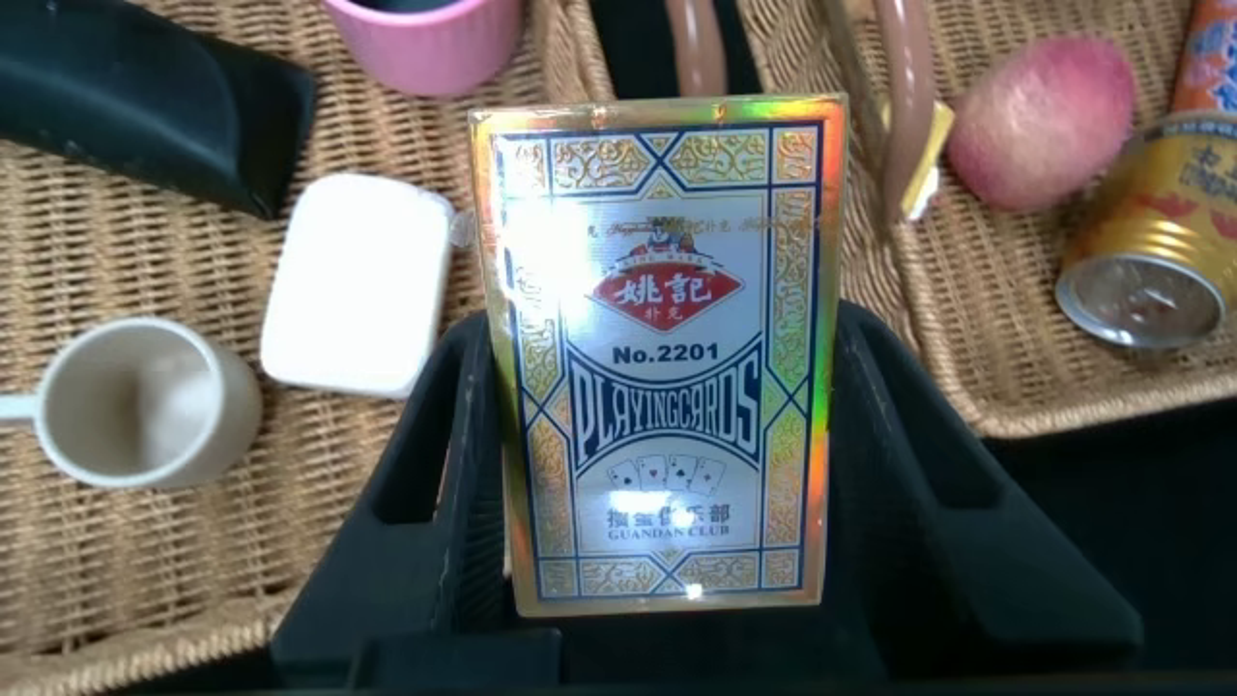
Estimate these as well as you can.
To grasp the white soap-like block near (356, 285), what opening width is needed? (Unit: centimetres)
6.0 centimetres
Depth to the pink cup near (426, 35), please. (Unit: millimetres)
239 millimetres
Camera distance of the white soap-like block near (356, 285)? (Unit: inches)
9.1 inches
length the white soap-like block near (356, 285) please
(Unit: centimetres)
8.4 centimetres
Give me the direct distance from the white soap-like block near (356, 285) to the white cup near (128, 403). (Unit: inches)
3.7 inches
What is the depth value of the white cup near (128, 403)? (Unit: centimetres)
22.9 centimetres
